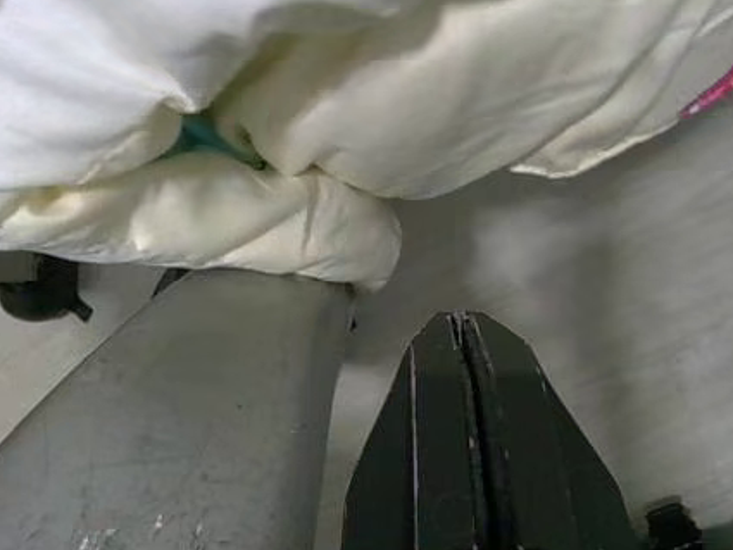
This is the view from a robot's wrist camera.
Can you measure pixel column 209, row 438 to pixel column 651, row 383? Report lengths in inches. Number only.
22.7
which one is more distant pixel column 488, row 243 or pixel column 162, row 107
pixel column 488, row 243
Farther one, pixel column 369, row 156 or pixel column 209, row 438?
pixel column 369, row 156
